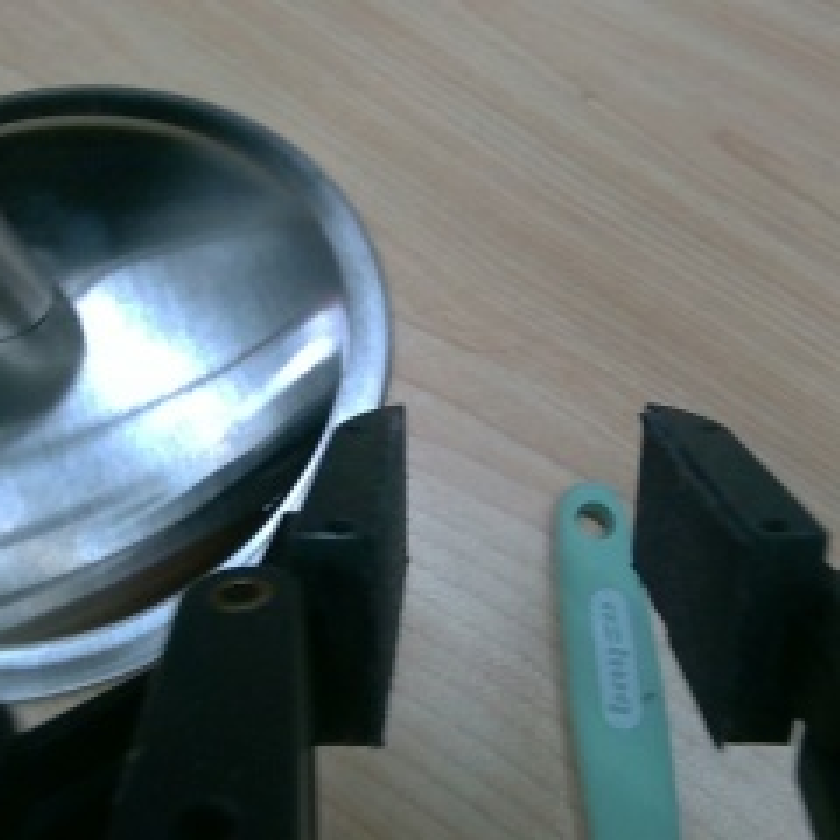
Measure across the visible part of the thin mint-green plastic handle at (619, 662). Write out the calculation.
Real size ~ 1.6 cm
Opposite edges: (569, 668), (655, 658)
Size in the image = sqrt((655 - 569)**2 + (668 - 658)**2) = 87 px
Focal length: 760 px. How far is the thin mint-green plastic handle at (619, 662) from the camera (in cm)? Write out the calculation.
Depth = focal length * real size / size in the image = 760 * 1.6 / 87 = 14.0 cm
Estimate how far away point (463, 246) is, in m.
0.18
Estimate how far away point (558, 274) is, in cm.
17.9
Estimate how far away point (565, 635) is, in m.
0.14
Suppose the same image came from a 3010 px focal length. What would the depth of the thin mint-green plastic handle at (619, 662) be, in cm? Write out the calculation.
Depth = focal length * real size / size in the image = 3010 * 1.6 / 87 = 55.4 cm
